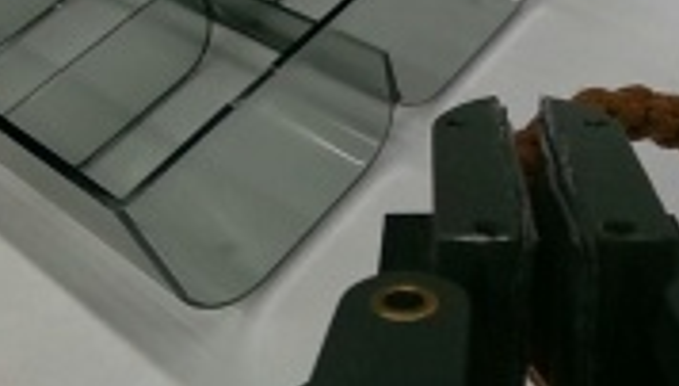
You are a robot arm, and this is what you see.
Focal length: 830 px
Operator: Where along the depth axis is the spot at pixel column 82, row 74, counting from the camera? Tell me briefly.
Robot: 221 millimeters from the camera.
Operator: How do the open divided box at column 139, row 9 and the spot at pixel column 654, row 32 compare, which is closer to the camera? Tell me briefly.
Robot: Should be the spot at pixel column 654, row 32.
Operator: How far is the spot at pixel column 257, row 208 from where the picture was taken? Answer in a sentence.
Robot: The spot at pixel column 257, row 208 sits about 161 millimeters away.
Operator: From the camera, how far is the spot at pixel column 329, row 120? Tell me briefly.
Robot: Somewhere near 167 millimeters.
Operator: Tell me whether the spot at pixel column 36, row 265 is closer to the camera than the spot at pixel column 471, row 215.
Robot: No.
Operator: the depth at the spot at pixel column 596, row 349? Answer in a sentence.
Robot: The spot at pixel column 596, row 349 sits about 75 millimeters away.
